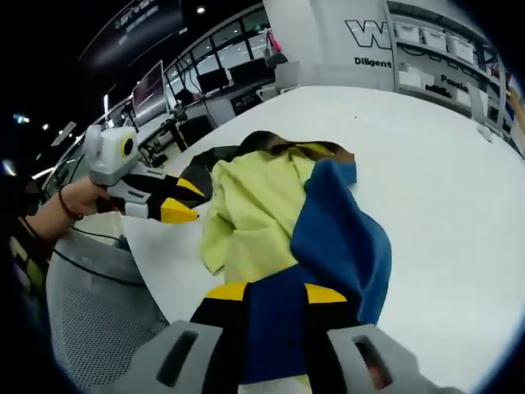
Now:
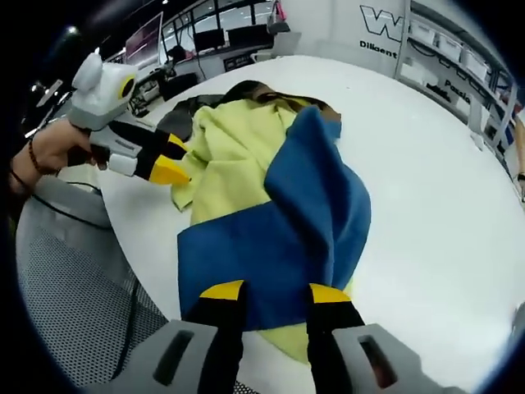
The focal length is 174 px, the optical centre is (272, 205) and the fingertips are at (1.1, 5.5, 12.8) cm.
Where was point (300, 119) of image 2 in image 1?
[317, 174]
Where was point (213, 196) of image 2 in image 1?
[244, 264]
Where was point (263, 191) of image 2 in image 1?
[290, 255]
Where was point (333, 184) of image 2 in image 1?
[354, 237]
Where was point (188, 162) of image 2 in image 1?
[213, 226]
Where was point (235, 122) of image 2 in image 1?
[253, 178]
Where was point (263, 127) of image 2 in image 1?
[281, 181]
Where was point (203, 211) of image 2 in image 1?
[234, 277]
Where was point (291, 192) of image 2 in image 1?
[316, 253]
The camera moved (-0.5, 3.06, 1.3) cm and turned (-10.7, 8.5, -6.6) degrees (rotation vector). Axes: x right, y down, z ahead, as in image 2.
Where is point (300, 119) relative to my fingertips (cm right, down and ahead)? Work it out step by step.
Same point in image 1: (317, 174)
Lens distortion: too large to triangulate
Depth by eye ≈ 16.4 cm
Right of the camera ≈ 2.9 cm
Down from the camera ≈ -9.0 cm
From the fingertips = (right, down, depth) − fingertips = (2.9, -9.0, 16.4) − (1.1, 5.5, 12.8) = (1.8, -14.5, 3.6) cm
Between the fingers? no
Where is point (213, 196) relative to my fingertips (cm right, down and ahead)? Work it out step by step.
Same point in image 1: (244, 264)
Lens distortion: too large to triangulate
Depth by eye ≈ 15.1 cm
Right of the camera ≈ -5.4 cm
Down from the camera ≈ -0.8 cm
From the fingertips = (right, down, depth) − fingertips = (-5.4, -0.8, 15.1) − (1.1, 5.5, 12.8) = (-6.5, -6.3, 2.3) cm
Between the fingers? no
